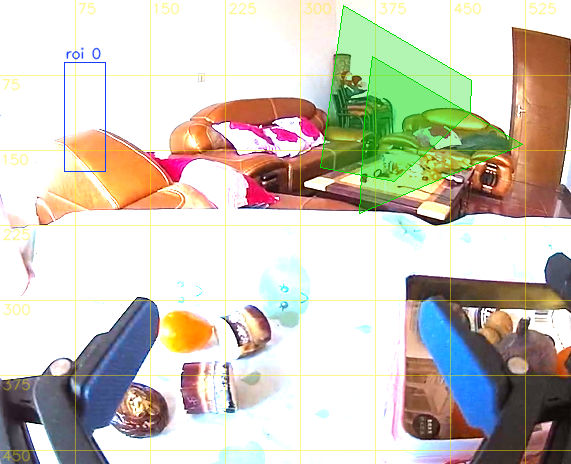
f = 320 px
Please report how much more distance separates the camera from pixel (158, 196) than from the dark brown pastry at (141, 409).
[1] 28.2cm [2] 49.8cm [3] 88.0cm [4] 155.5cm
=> [3] 88.0cm
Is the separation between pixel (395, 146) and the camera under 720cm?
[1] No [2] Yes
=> [2] Yes
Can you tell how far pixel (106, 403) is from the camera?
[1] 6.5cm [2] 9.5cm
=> [1] 6.5cm
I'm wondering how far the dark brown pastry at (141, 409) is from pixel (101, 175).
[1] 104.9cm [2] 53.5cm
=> [1] 104.9cm
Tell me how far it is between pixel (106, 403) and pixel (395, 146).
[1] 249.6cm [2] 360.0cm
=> [2] 360.0cm
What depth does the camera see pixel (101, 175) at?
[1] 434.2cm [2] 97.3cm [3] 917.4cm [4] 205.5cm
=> [2] 97.3cm
